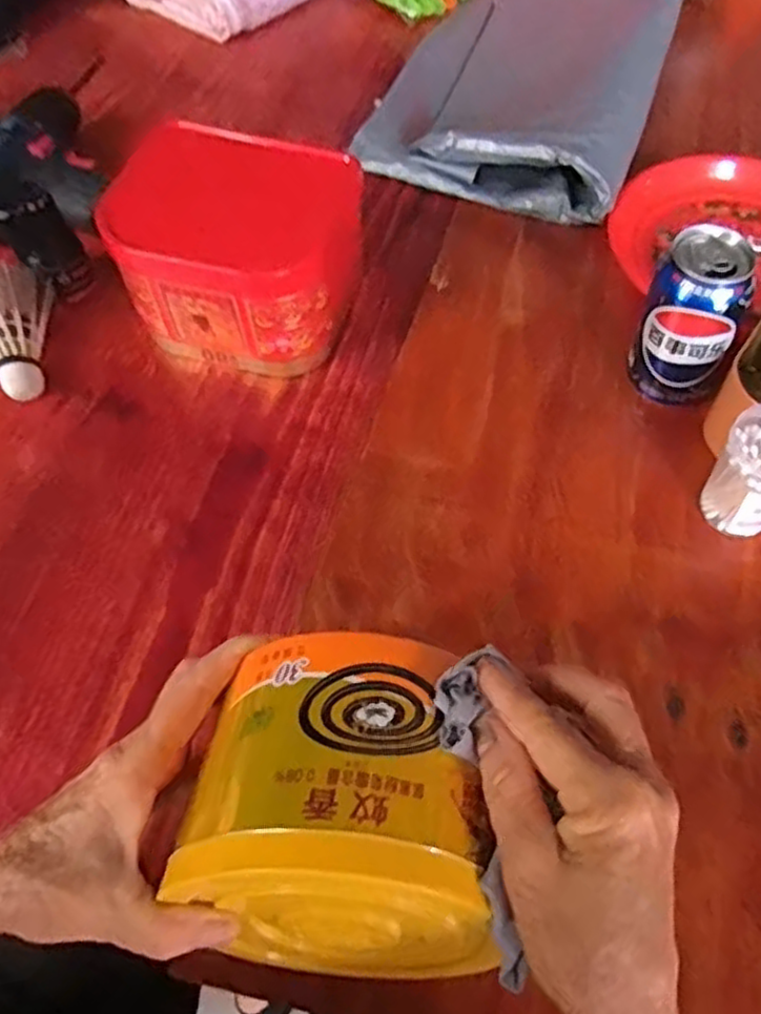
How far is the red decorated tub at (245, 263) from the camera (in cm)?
52.8
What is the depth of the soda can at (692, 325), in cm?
51.1
